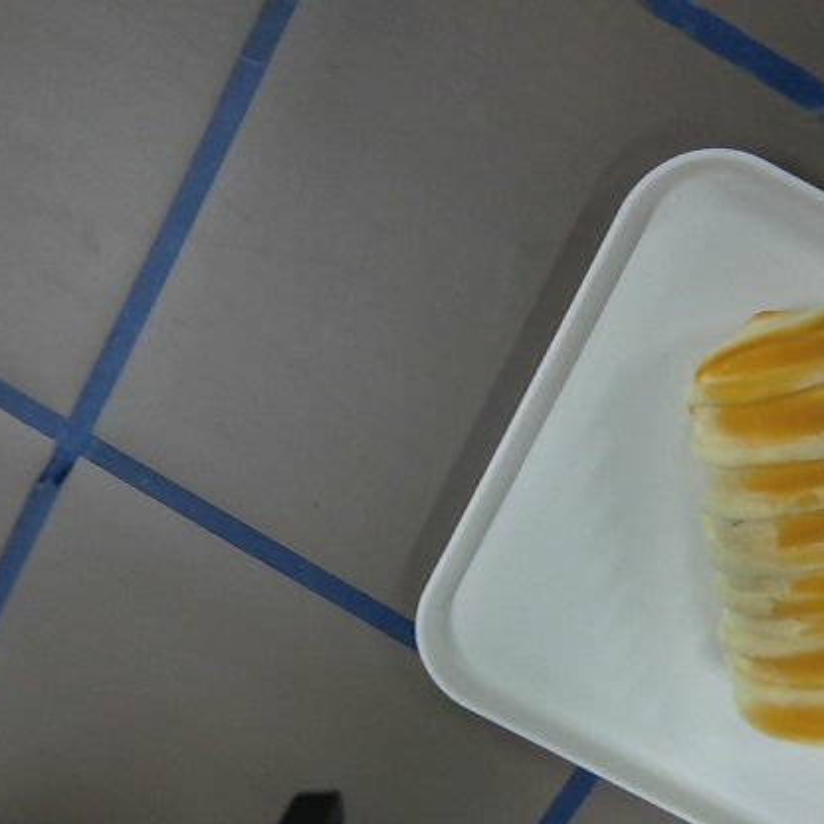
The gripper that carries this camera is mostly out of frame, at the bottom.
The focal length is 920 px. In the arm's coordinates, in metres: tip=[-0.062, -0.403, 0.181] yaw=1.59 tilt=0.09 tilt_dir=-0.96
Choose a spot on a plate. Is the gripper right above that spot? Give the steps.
Plate: pixel (567, 613)
Going straight down, the gripper lands at: (622, 550)
Error right in the picture ≈ -0.021 m
Error up in the picture ≈ -0.025 m
Picture right, in the arm's axes = (cos(yaw), sin(yaw)) = (cos(1.59), sin(1.59)) = (-0.019, 1.000)
Picture up, in the arm's axes = (-sin(yaw), cos(yaw)) = (-1.000, -0.019)
Move = error right × picture right + error up × picture up = -0.021 × (-0.019, 1.000) + (-0.025) × (-1.000, -0.019) = (0.025, -0.021) m
Goal = tip + move = (-0.062, -0.403) + (0.025, -0.021) = (-0.037, -0.424) m
Length of the move = √(0.025² + (-0.021)²) = 0.033 m
Lined up (within 0.02 m)? 0.033 ≥ 0.02, so no
